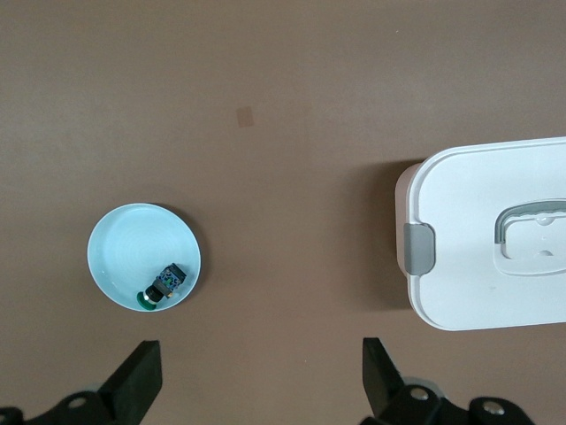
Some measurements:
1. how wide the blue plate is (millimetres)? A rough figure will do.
Approx. 186 millimeters.
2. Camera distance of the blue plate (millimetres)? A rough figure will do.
Approx. 573 millimeters.
